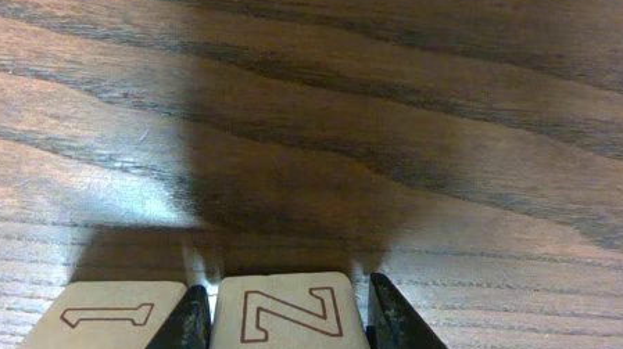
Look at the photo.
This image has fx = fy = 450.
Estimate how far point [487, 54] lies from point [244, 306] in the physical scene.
Around 7.0 centimetres.
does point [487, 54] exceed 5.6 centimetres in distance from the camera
Yes.
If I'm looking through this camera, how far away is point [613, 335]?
Around 11.5 centimetres.
